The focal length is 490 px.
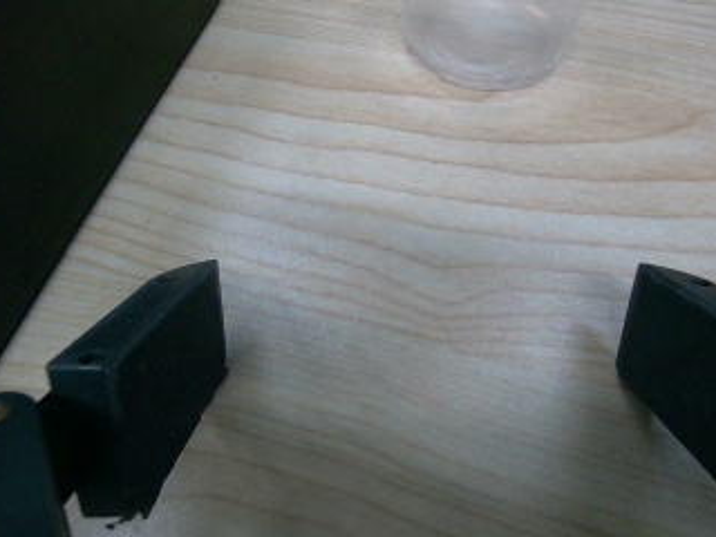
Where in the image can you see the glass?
(491, 39)

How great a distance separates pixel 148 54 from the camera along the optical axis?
12.9cm

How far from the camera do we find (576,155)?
12.4 cm

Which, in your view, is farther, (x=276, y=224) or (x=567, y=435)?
(x=276, y=224)

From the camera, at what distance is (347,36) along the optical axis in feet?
0.484

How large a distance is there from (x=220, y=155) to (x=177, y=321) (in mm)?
67

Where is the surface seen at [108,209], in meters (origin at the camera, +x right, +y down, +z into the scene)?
(-0.061, -0.015, 0.121)

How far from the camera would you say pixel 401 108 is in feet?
0.436

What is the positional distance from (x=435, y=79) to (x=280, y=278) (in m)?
0.074

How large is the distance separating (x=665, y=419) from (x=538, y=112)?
86 millimetres

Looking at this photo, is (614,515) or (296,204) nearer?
(614,515)

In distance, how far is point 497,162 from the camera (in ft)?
0.405

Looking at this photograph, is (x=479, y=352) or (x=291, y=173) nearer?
(x=479, y=352)

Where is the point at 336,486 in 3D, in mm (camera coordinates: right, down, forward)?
(-4, 40, 90)

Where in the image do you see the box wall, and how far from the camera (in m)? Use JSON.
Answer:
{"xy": [12, 135], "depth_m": 0.095}

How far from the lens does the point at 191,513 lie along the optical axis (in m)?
0.089

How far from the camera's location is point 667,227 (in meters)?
0.113

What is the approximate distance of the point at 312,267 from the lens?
0.366 ft

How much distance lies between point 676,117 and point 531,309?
74 mm
